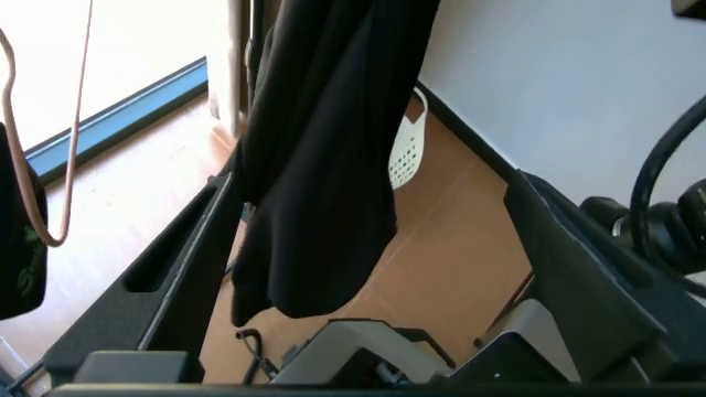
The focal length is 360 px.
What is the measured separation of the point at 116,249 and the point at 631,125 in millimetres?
1633

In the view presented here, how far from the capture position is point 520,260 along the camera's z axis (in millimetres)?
1408

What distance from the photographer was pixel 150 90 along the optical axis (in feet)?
4.179

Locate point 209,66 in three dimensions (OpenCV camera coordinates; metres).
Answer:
(-0.429, -0.407, 1.102)

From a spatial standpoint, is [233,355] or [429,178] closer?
[233,355]

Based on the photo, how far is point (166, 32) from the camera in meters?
1.242

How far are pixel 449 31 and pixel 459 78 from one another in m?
0.186

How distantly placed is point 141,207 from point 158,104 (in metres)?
0.381

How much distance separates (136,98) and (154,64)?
0.149m

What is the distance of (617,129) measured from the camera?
1.152 m

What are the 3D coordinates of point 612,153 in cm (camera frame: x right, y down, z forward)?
(89.6, -15.3, 120.8)

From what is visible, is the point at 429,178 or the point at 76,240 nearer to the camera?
the point at 76,240

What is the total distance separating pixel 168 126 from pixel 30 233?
0.882 metres

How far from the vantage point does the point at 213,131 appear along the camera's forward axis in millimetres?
1305

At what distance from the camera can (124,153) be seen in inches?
47.03

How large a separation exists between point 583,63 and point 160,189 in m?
1.402

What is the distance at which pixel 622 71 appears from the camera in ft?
3.432

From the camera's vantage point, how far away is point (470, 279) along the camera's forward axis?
1.325 m

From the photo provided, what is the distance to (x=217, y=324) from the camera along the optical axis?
1.060 metres

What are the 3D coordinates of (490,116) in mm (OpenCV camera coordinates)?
(569, -333, 1441)

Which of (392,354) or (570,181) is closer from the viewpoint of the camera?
(392,354)
